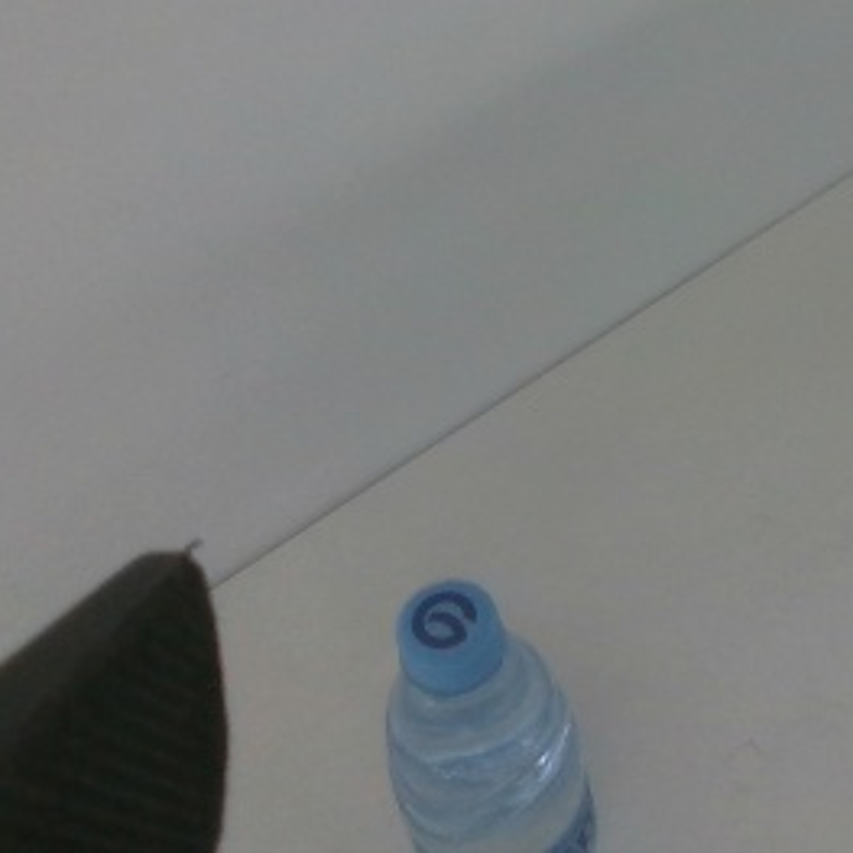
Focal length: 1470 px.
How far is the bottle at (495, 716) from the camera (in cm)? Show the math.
Real span ≈ 5.9 cm
Endpoints: (387, 716), (569, 716)
Span in the image = 569 − 387 = 182 px
Distance = focal length × real span ÷ span in the image = 1470 × 5.9 ÷ 182 = 47.7 cm
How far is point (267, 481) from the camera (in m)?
0.667
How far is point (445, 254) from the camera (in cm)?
65.6
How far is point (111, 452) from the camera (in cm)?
59.5
